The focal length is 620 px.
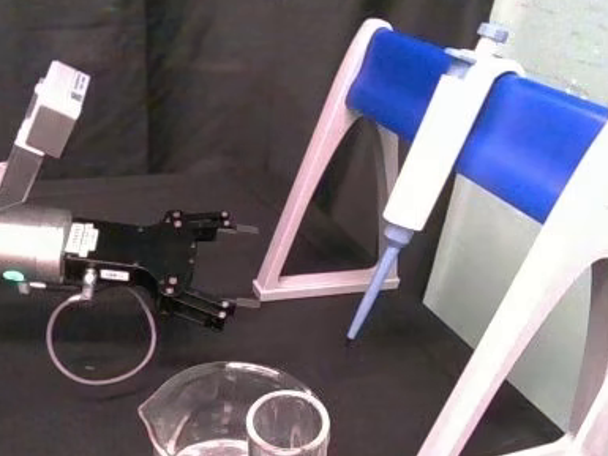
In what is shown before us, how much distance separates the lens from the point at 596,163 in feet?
1.12

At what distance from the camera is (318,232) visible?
79.0 centimetres

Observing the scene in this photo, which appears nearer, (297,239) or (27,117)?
(27,117)

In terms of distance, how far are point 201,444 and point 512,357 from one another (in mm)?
191

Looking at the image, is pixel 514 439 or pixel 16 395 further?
pixel 514 439

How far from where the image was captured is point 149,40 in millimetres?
824

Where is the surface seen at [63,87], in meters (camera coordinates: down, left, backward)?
(-0.082, 0.139, -0.356)

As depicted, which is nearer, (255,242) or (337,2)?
(255,242)

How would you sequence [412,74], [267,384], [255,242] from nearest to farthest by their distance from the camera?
[267,384]
[412,74]
[255,242]

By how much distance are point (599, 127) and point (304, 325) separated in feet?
1.10

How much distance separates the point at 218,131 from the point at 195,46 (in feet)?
0.42

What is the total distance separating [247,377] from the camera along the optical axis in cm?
35.1

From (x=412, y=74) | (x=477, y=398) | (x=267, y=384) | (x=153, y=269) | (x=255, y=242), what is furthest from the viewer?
(x=255, y=242)

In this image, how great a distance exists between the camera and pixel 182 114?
2.909ft

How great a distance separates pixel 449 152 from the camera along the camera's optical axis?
0.42 metres

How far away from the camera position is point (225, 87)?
0.89 meters

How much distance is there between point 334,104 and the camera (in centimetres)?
57.5

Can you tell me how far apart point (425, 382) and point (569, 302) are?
405 mm

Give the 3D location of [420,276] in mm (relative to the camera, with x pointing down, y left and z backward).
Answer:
(84, -193, -1068)

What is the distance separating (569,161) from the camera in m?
0.37

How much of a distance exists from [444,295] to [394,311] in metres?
0.45

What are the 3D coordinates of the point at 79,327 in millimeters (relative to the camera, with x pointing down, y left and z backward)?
(90, 203, -541)

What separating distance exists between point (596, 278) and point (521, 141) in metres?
0.09
